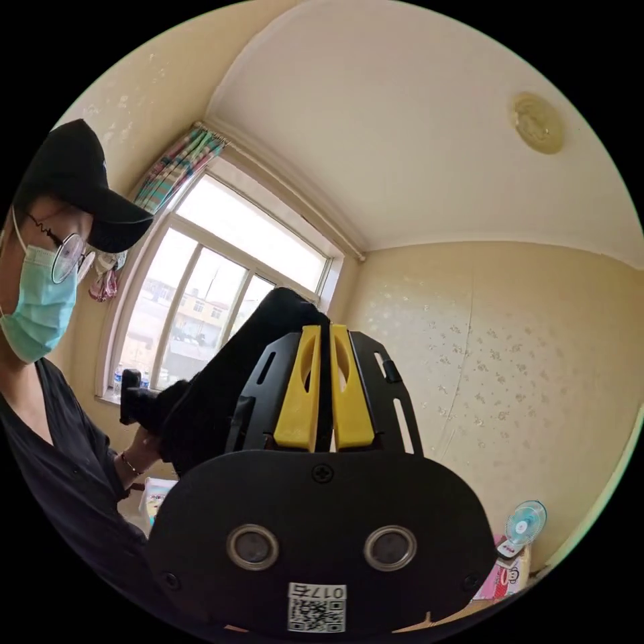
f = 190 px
- Please tell me the depth of point (388, 343) as seen from the camera.
Options: 2.3 ft | 5.0 ft | 7.4 ft | 3.4 ft
- 7.4 ft
